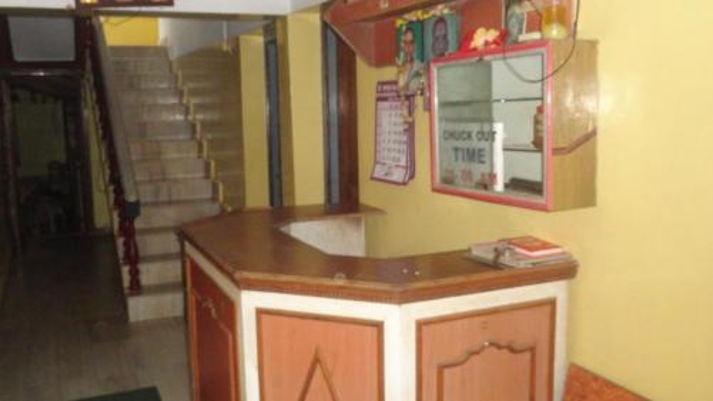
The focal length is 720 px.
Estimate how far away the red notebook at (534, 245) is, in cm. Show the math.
Edges: (506, 238), (561, 252)
Real size: about 18.4 cm
Apparent size = sqrt((561 - 506)^2 + (252 - 238)^2) = 57 px
Depth = focal length * real size / apparent size = 720 * 18.4 / 57 = 232.4 cm
